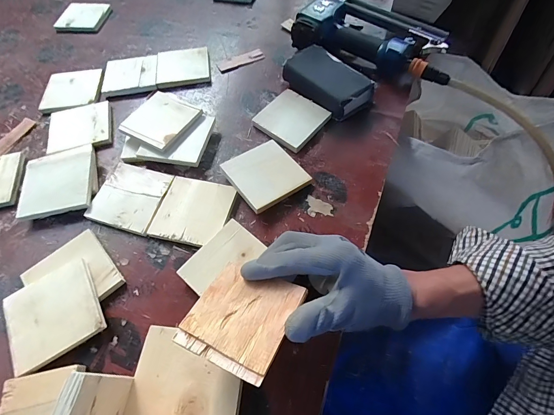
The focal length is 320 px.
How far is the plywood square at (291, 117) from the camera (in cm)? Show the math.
Endpoints: (268, 103), (314, 135)
Physical size ≈ 8.5 cm
Size in pixels = √((314 - 268)² + (135 - 103)²) = 56 px
Depth = focal length × physical size / size in pixels = 320 × 8.5 / 56 = 48.6 cm
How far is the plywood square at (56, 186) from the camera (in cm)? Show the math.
Endpoints: (22, 181), (97, 181)
Physical size ≈ 10.2 cm
Size in pixels = 97 - 22 = 75 px
Depth = focal length × physical size / size in pixels = 320 × 10.2 / 75 = 43.5 cm
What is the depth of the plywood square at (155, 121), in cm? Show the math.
Endpoints: (118, 128), (202, 112)
Physical size ≈ 12.5 cm
Size in pixels = √((202 - 118)² + (128 - 112)²) = 86 px
Depth = focal length × physical size / size in pixels = 320 × 12.5 / 86 = 46.5 cm
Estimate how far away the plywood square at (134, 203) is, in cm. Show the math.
Endpoints: (144, 168), (115, 228)
Physical size ≈ 9.0 cm
Size in pixels = √((144 - 115)² + (228 - 168)²) = 67 px
Depth = focal length × physical size / size in pixels = 320 × 9.0 / 67 = 43.0 cm
